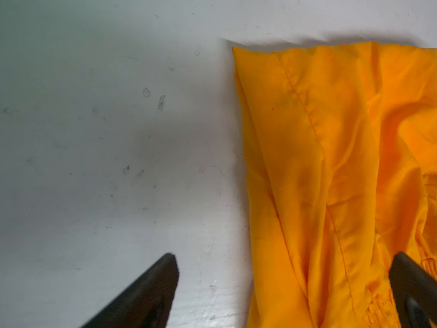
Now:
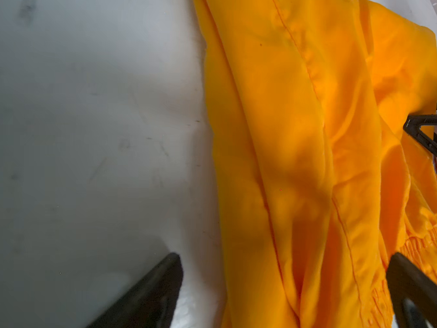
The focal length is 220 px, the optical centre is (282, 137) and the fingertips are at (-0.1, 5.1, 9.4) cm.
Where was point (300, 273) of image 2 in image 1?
[306, 267]
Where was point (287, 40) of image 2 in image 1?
[294, 100]
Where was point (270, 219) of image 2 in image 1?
[281, 224]
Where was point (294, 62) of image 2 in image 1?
[297, 116]
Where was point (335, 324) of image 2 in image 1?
[330, 309]
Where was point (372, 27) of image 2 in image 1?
[382, 68]
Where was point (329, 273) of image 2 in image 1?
[326, 269]
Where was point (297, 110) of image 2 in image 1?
[296, 151]
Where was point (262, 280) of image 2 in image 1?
[274, 264]
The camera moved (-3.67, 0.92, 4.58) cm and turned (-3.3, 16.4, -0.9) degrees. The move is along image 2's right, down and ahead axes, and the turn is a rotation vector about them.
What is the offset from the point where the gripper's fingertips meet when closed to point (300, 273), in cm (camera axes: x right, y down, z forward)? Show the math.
Match in image 1: (306, 267)
Lens distortion: small
Corrected for the turn = (306, 267) rotated by (3.3, -16.4, 0.9) degrees = (241, 252)
Parallax in x = 241 - 300 = -59 px
Pixels from centre = 241 - 282 = -41 px
Depth = (focal length × move right - pixels from centre × move ahead) / parallax = (220 × (-3.67) - (-41) × 4.58) / (-59) = (-807.4 - (-187.78)) / (-59) = -619.62 / (-59) = 10.5 cm
Right of the camera ≈ 0.9 cm
Down from the camera ≈ 6.1 cm
Offset = (right, down, depth) - fingertips = (0.9, 6.1, 10.5) - (-0.1, 5.1, 9.4) = (1.0, 1.0, 1.1) cm
Would the fingertips close on that exact spot? maybe
